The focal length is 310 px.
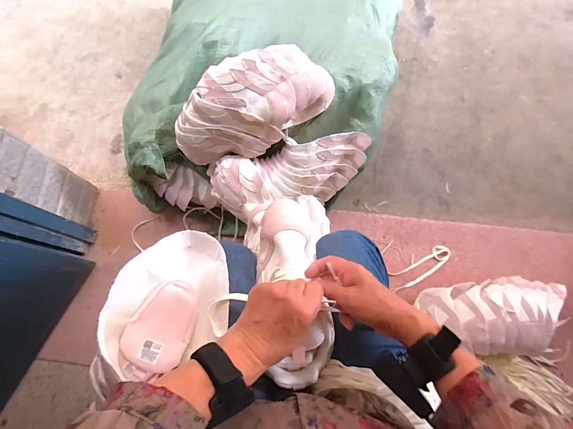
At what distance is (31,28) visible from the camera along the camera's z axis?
1.305m

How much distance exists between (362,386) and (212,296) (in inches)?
8.72

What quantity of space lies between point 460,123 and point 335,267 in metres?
0.949

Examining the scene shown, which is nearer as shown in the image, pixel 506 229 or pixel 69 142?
pixel 506 229

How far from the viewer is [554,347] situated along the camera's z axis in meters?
0.864

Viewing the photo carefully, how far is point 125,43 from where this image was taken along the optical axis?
127.0cm

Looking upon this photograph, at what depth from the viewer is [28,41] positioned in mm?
1269

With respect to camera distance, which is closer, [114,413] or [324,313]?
[114,413]

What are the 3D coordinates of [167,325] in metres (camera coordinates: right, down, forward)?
(-0.160, 0.150, 0.422)

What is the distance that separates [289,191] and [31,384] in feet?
2.788

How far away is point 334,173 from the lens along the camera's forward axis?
777mm

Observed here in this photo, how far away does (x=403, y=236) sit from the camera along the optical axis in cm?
92.5

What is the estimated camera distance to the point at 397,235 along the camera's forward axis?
3.038 ft

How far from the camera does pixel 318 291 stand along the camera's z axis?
0.340 m

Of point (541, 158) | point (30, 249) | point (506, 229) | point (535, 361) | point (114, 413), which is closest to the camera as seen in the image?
point (114, 413)

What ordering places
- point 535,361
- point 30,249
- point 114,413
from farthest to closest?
point 535,361 → point 30,249 → point 114,413

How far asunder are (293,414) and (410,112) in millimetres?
1035

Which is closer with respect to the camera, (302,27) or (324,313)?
(324,313)

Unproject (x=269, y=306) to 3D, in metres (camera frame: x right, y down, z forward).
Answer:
(-0.018, 0.095, 0.323)

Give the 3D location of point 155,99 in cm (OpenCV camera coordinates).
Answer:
(-34.8, -30.8, 83.8)

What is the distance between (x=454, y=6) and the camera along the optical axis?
129.0cm

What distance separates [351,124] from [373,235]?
326mm

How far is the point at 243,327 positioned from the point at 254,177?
0.455 m
